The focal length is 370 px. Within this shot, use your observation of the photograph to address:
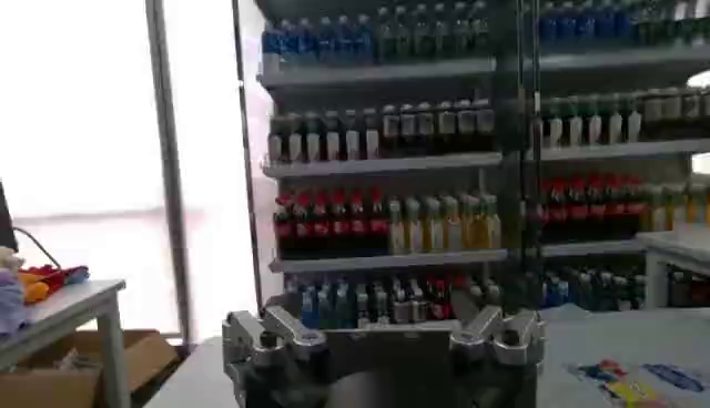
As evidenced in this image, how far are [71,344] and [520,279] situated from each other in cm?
226.3

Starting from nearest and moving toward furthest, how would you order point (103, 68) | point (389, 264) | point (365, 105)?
point (389, 264) < point (365, 105) < point (103, 68)

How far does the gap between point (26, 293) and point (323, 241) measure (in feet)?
2.777

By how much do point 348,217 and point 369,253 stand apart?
0.506ft

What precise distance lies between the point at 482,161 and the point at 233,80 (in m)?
1.368

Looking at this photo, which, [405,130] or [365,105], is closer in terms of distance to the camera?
[405,130]

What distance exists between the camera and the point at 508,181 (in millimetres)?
1326

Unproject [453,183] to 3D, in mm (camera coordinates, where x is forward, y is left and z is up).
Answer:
(1704, -451, 117)

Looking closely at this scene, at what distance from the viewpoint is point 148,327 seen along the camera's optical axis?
6.856 feet

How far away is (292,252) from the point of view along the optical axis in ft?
4.586

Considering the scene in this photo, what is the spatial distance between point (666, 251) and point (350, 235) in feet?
3.337

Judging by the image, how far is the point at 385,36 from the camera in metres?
1.361

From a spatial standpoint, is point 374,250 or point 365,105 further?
point 365,105

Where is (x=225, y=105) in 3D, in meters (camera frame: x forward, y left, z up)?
(1.957, 0.699, 0.552)

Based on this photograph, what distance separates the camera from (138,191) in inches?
79.64

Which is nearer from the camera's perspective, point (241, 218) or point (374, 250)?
point (374, 250)

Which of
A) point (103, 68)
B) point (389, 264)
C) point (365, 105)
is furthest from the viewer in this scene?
point (103, 68)

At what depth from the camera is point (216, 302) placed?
2.055 meters

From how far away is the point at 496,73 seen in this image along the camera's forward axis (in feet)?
4.470

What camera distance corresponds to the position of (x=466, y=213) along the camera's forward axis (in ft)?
4.531

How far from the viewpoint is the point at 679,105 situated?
4.438 feet

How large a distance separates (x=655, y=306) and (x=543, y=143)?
2.176 ft

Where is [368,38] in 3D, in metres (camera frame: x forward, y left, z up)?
(1.367, -0.047, 0.639)
